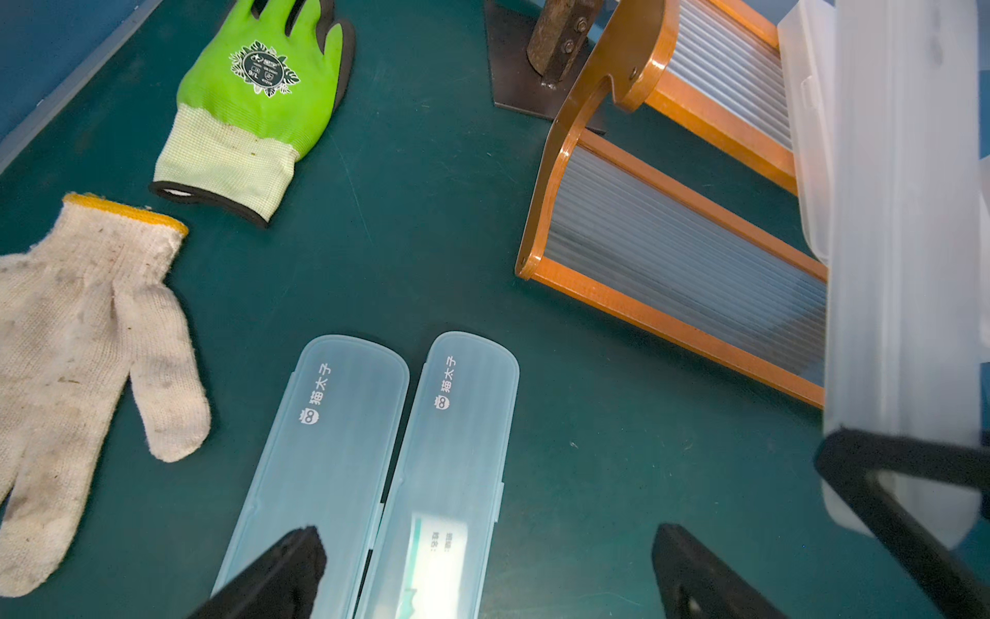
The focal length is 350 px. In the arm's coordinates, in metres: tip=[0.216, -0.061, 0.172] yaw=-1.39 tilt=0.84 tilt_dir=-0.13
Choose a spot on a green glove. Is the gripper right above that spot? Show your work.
Green glove: at (263, 86)
Spot straight below the gripper: (418, 480)
Error right in the picture ≈ -0.134 m
Error up in the picture ≈ 0.264 m
Picture right, in the arm's axes = (cos(yaw), sin(yaw)) = (cos(-1.39), sin(-1.39)) = (0.180, -0.984)
Picture up, in the arm's axes = (-sin(yaw), cos(yaw)) = (0.984, 0.180)
Move = error right × picture right + error up × picture up = -0.134 × (0.180, -0.984) + 0.264 × (0.984, 0.180) = (0.236, 0.179) m
Target = tip + move = (0.216, -0.061) + (0.236, 0.179) = (0.452, 0.118) m
Length of the move = √(0.236² + 0.179²) = 0.296 m
Lined up (within 0.02 m)? 0.296 ≥ 0.02, so no
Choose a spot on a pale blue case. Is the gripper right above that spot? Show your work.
Pale blue case: at (321, 471)
Spot straight below the gripper: (418, 480)
Error right in the picture ≈ -0.060 m
Error up in the picture ≈ 0.006 m
Picture right, in the arm's axes = (cos(yaw), sin(yaw)) = (cos(-1.39), sin(-1.39)) = (0.180, -0.984)
Picture up, in the arm's axes = (-sin(yaw), cos(yaw)) = (0.984, 0.180)
Move = error right × picture right + error up × picture up = -0.060 × (0.180, -0.984) + 0.006 × (0.984, 0.180) = (-0.005, 0.060) m
Target = tip + move = (0.216, -0.061) + (-0.005, 0.060) = (0.211, -0.001) m
Length of the move = √((-0.005)² + 0.060²) = 0.060 m
Lined up (within 0.02 m)? 0.060 ≥ 0.02, so no
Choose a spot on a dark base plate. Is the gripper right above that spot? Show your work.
Dark base plate: at (520, 93)
Spot straight below the gripper: (418, 480)
Error right in the picture ≈ 0.087 m
Error up in the picture ≈ 0.354 m
Picture right, in the arm's axes = (cos(yaw), sin(yaw)) = (cos(-1.39), sin(-1.39)) = (0.180, -0.984)
Picture up, in the arm's axes = (-sin(yaw), cos(yaw)) = (0.984, 0.180)
Move = error right × picture right + error up × picture up = 0.087 × (0.180, -0.984) + 0.354 × (0.984, 0.180) = (0.364, -0.022) m
Target = tip + move = (0.216, -0.061) + (0.364, -0.022) = (0.580, -0.083) m
Length of the move = √(0.364² + (-0.022)²) = 0.365 m
Lined up (within 0.02 m)? 0.365 ≥ 0.02, so no
